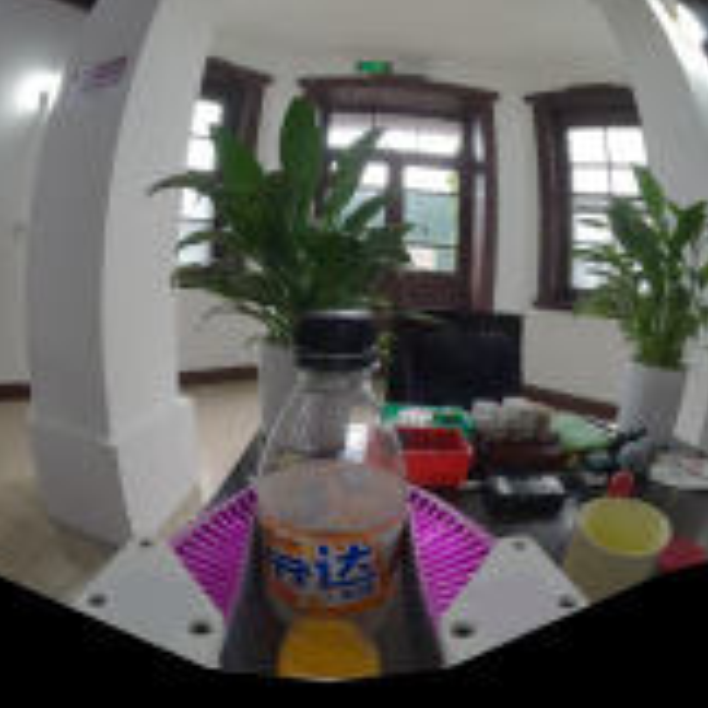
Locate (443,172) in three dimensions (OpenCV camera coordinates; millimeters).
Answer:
(960, -1871, 3588)

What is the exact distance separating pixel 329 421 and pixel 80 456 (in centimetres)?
134.2

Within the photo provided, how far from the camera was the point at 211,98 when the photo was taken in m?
3.01

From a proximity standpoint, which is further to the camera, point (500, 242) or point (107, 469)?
point (500, 242)

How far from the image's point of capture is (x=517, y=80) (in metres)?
2.93

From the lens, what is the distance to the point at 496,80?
2.96 meters

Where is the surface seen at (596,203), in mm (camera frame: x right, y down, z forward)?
(2293, -1355, 2808)

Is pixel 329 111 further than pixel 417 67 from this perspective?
Yes

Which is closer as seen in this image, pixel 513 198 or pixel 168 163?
pixel 168 163

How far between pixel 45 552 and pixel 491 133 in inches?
173.88

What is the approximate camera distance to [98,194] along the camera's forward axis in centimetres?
89.3

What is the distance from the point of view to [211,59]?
8.609 feet

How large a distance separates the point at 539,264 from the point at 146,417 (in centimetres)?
345.4

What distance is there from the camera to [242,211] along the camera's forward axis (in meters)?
0.49

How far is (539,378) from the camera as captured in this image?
3.41 m

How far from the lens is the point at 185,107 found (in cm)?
118.5

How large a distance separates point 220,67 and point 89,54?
8.268 feet
